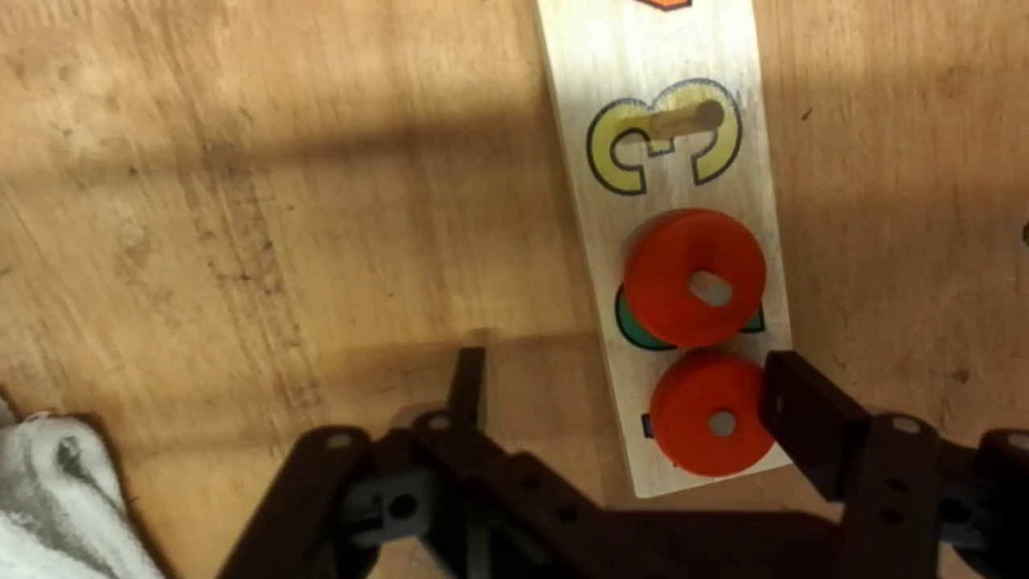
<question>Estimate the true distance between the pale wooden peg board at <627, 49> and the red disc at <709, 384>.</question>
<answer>94 millimeters.</answer>
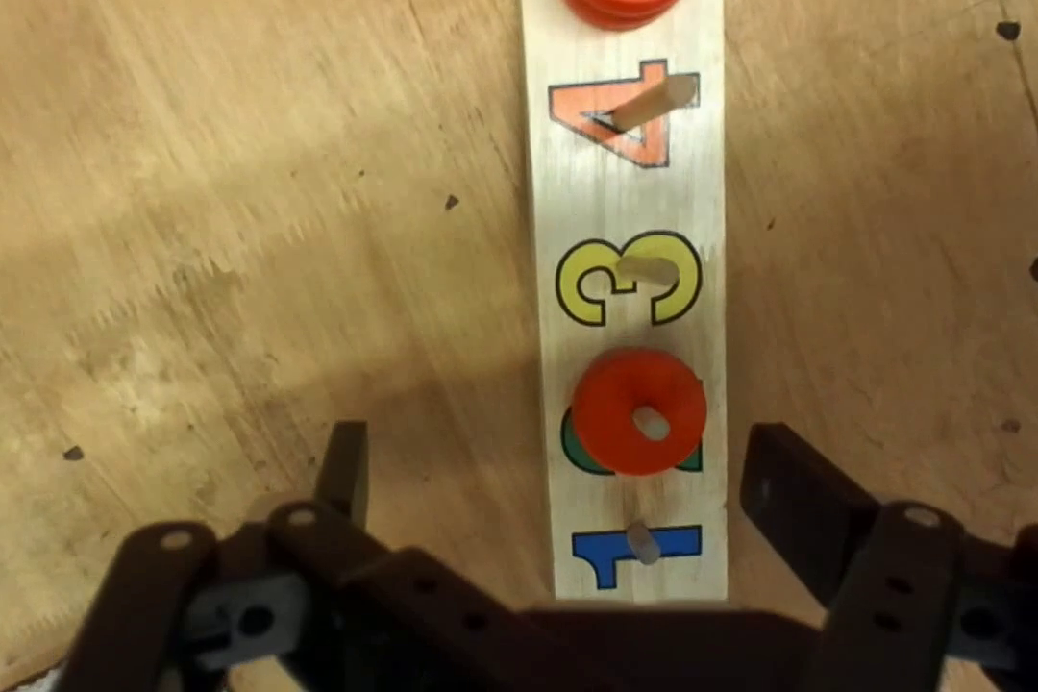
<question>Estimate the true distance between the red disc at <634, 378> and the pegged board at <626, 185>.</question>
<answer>56 millimeters.</answer>
